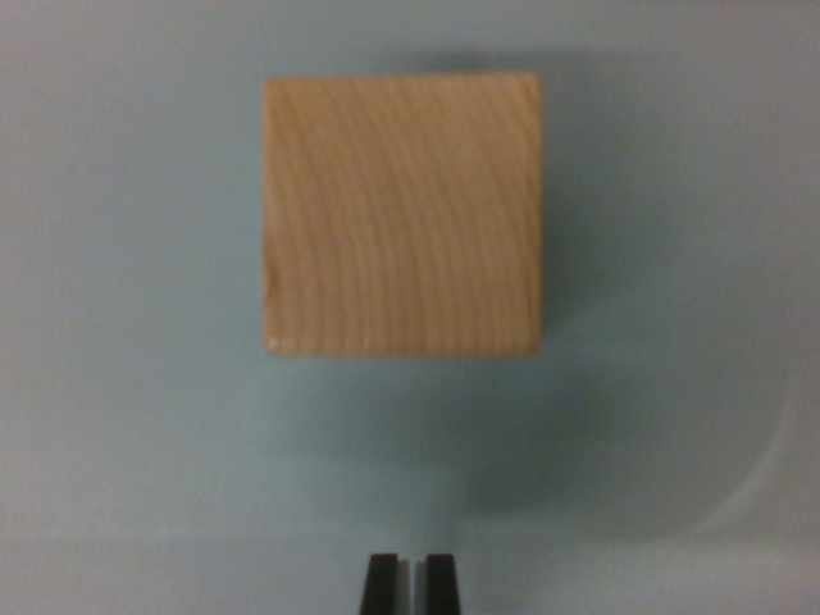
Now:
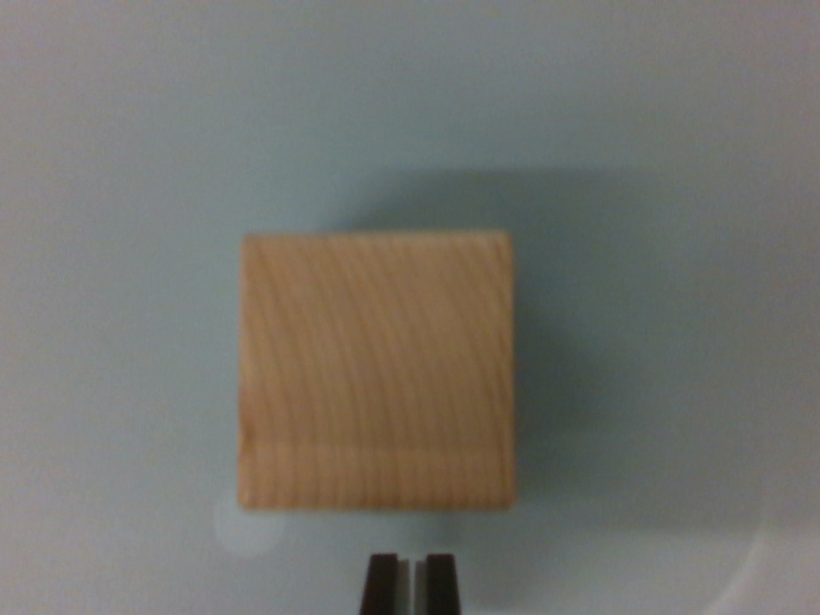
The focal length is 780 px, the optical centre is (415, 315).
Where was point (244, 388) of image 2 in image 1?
[268, 230]
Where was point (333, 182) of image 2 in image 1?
[356, 66]
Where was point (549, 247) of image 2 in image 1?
[574, 131]
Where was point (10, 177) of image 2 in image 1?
[34, 62]
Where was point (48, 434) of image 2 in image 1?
[69, 319]
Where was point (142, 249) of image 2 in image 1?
[164, 133]
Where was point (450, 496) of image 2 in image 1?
[476, 340]
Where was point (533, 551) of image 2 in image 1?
[557, 438]
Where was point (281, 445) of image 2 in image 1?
[306, 287]
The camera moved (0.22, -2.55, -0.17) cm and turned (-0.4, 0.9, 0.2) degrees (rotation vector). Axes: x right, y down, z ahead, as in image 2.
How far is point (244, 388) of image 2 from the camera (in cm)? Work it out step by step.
In image 1: (268, 230)
Lens distortion: small
Without the rotation = (268, 230) rotated by (0.4, -0.9, -0.2) degrees = (255, 225)
Shift in y = 225 - 388 = -163 px
Pixels from centre = 225 - 315 = -90 px
Depth = (focal length · move down - pixels from centre · move ahead) / shift = (780 · (-2.55) - (-90) · (-0.17)) / (-163) = (-1989 - 15.3) / (-163) = -2004.3 / (-163) = 12.3 cm
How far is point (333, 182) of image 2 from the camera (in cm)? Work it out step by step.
In image 1: (356, 66)
Lens distortion: small
Without the rotation = (356, 66) rotated by (0.4, -0.9, -0.2) degrees = (343, 60)
Shift in y = 60 - 182 = -122 px
Pixels from centre = 60 - 315 = -255 px
Depth = (focal length · move down - pixels from centre · move ahead) / shift = (780 · (-2.55) - (-255) · (-0.17)) / (-122) = (-1989 - 43.35) / (-122) = -2032.35 / (-122) = 16.7 cm
